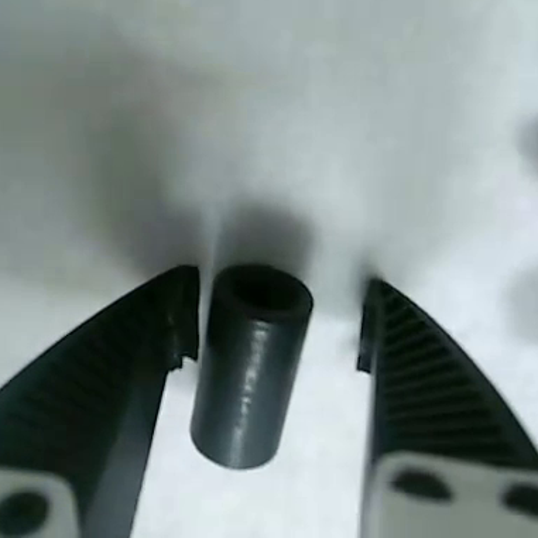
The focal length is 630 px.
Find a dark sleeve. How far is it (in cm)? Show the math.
Pixel: (253, 367)
Endpoints: (234, 469), (268, 265)
Size in the image = sqrt((268 - 234)**2 + (469 - 265)**2) = 207 px
True size ~ 4.3 cm
Distance from the camera = focal length * true size / size in the image = 630 * 4.3 / 207 = 13.1 cm
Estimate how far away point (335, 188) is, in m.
0.119
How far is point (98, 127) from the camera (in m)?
0.116
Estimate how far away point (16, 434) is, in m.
0.087
